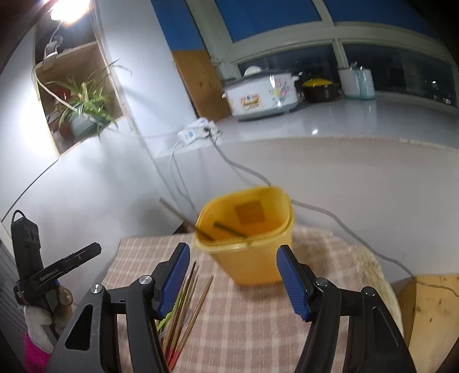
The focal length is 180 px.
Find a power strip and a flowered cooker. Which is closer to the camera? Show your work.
Power strip: pixel (195, 132), depth ≈ 56.2 cm
Flowered cooker: pixel (264, 95), depth ≈ 47.7 cm
Depths: 47.7 < 56.2
Closer to the camera: flowered cooker
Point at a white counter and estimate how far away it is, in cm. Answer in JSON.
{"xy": [315, 126], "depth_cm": 33.9}
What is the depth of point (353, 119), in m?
0.33
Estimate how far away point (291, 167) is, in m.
0.36
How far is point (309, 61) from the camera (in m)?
0.70
